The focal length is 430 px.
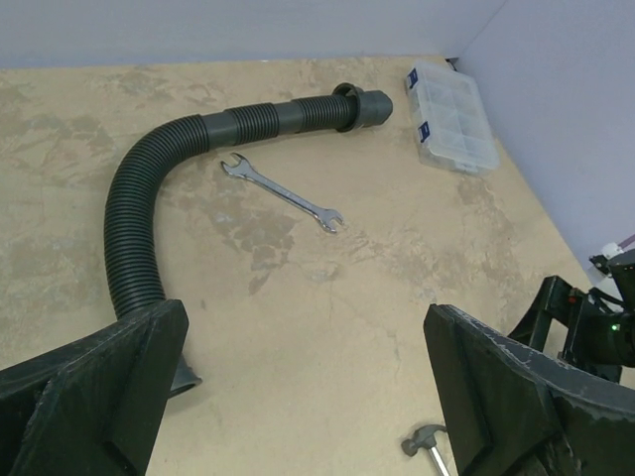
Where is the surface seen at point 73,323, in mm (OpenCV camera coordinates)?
(-225, 79, 396)

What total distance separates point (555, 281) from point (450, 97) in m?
0.38

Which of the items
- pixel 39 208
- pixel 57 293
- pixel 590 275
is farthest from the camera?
pixel 590 275

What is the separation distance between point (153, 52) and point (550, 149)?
0.69 m

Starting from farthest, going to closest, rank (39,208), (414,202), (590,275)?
(590,275) > (414,202) > (39,208)

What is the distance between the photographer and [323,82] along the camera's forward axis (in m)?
0.68

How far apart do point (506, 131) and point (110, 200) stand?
0.74m

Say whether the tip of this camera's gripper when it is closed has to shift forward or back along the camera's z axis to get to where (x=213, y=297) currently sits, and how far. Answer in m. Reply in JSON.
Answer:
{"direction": "forward", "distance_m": 0.311}

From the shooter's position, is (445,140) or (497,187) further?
(497,187)

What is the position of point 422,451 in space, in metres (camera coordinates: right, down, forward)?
(0.118, 0.240, 0.471)

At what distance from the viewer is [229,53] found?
0.61 m

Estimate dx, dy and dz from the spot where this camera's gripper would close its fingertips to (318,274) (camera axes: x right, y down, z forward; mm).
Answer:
(7, 19, 374)

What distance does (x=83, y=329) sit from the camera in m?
0.40

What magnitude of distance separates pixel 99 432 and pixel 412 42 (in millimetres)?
827

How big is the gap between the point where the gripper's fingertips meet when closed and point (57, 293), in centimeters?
35.1

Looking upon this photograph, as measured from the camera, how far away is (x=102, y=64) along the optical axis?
535 mm

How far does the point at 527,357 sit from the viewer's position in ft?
0.31

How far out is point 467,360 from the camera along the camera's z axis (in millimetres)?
108

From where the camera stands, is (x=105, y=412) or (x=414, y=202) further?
(x=414, y=202)

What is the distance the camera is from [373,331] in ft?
1.69

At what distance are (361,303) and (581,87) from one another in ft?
1.81

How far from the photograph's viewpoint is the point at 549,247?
723 millimetres

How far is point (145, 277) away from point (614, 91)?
74.7 centimetres

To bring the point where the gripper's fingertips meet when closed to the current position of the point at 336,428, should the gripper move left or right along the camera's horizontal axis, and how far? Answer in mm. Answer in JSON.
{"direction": "right", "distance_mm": 25}

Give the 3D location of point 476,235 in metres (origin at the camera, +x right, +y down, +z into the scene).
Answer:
(0.251, -0.004, 0.665)

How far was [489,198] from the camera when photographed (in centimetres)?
71.5
